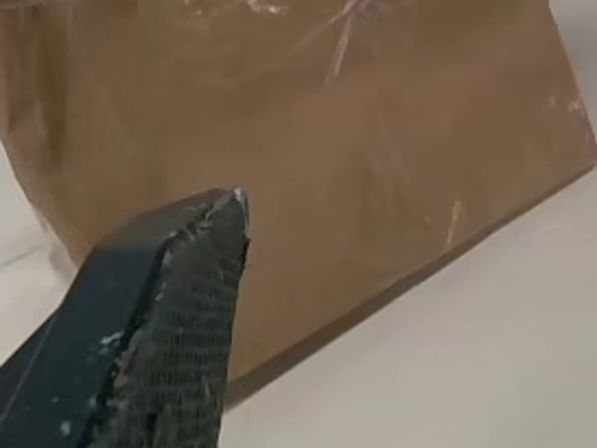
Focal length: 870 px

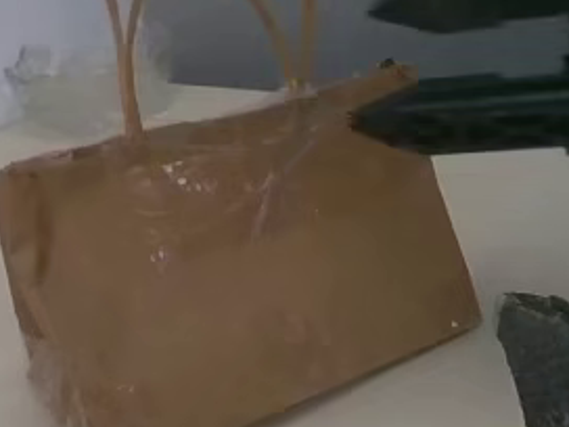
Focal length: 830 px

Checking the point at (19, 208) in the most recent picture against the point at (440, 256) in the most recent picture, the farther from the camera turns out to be the point at (440, 256) in the most recent picture.
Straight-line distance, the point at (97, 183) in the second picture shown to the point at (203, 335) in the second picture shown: 7.6 cm.
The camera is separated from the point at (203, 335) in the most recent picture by 33.9 cm.
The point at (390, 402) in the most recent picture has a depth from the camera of 38.1 cm.
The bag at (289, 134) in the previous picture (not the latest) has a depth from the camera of 26.6 cm.
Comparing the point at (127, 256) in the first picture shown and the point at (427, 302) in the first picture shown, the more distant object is the point at (427, 302) in the first picture shown.
